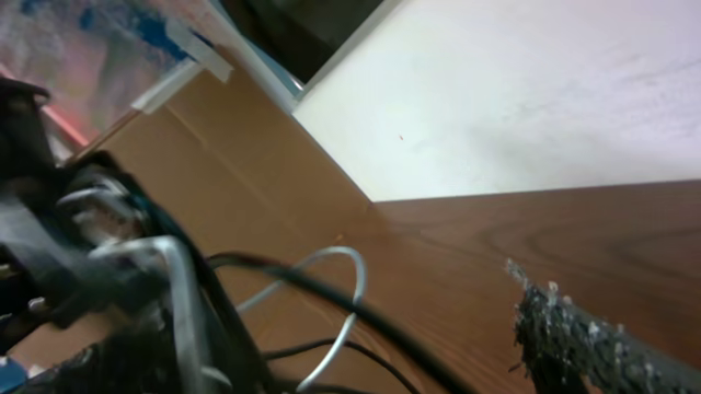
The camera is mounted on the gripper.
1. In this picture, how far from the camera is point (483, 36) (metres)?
0.438
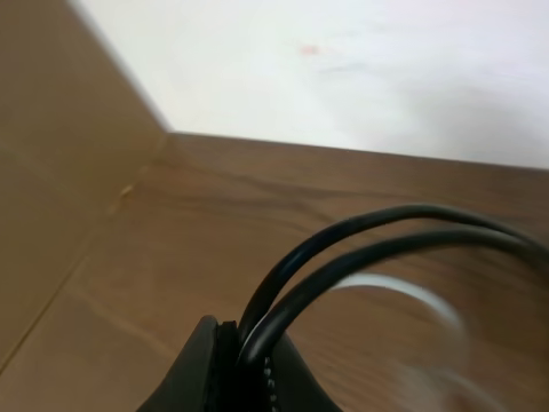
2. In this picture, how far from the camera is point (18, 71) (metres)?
0.490
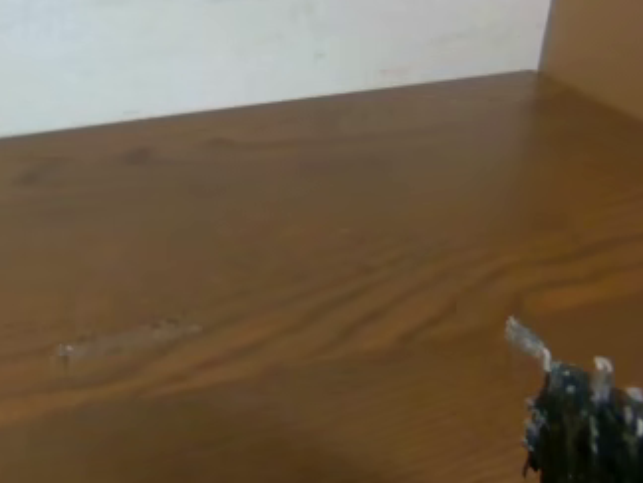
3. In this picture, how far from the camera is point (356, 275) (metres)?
0.416
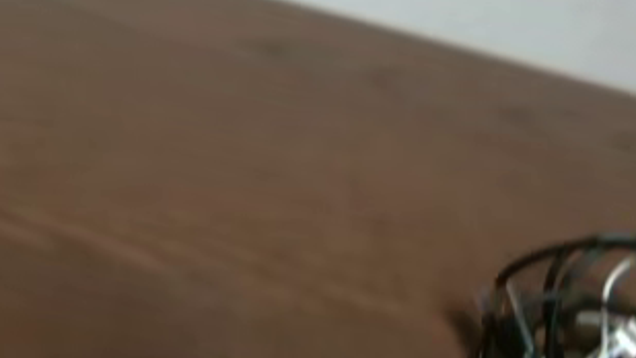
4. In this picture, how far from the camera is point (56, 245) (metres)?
0.311
